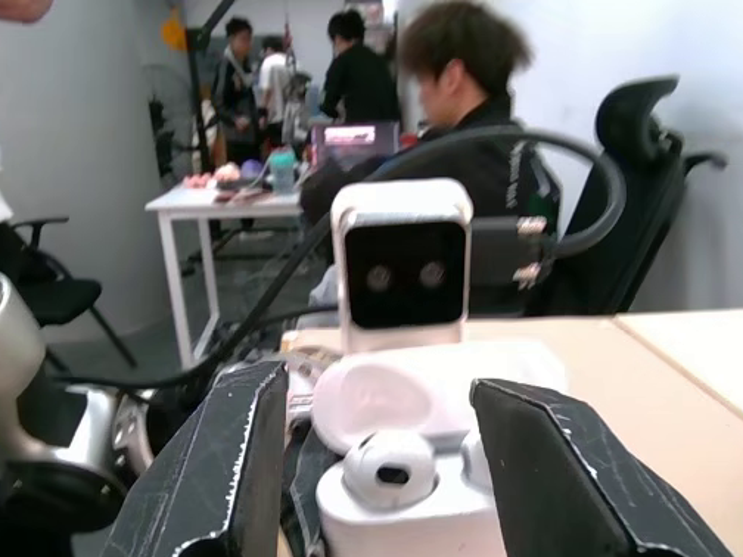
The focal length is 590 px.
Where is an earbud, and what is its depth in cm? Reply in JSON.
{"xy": [389, 475], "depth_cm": 13.2}
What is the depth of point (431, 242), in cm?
18.3
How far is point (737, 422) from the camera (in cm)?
48.5
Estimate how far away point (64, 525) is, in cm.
30.6
